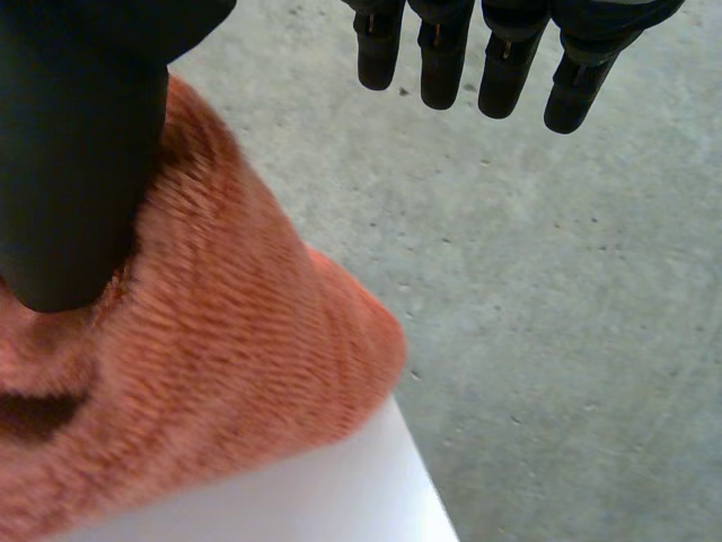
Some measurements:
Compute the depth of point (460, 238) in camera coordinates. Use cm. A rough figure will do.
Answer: 52 cm
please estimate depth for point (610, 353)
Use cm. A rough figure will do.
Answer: 60 cm
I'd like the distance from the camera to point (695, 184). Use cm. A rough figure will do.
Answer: 55 cm
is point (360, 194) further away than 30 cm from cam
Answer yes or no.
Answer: yes
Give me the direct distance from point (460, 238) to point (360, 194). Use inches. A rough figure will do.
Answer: 5 in
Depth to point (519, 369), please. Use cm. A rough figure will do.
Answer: 58 cm
